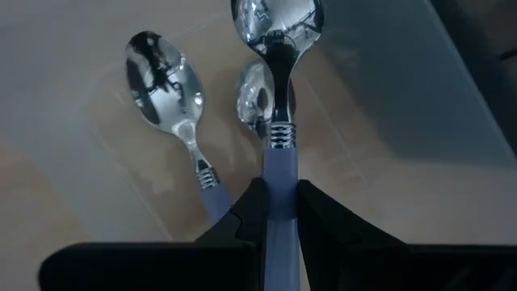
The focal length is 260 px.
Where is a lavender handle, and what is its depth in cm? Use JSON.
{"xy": [216, 198], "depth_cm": 13.9}
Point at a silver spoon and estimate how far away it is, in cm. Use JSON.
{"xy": [167, 92], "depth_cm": 13.4}
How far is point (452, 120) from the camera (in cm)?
20.1
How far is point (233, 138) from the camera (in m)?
0.15
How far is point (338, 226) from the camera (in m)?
0.07
